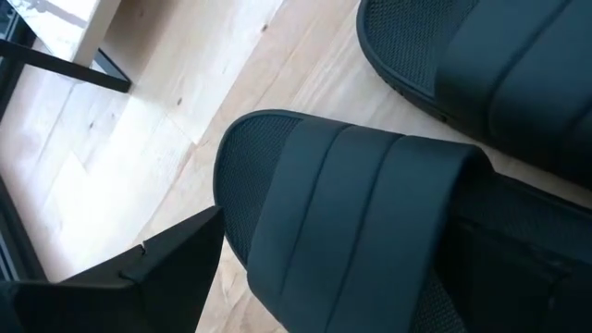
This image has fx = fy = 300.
Q1. If the end effector should aim straight at the strap at [336, 278], what in-plane move is needed (cm)? Just the number. Positive means right and down.
A1. [0.3, 1.4]

Q2. How much up-down offset separates the black slide at [486, 59] from the TCP's approach line in the tool frame (cm)? Just the number. Use signs: + is down.
A2. -5.6

Q3. left shift needed to align gripper with the black slide at [486, 59]? True or false?
A3. false

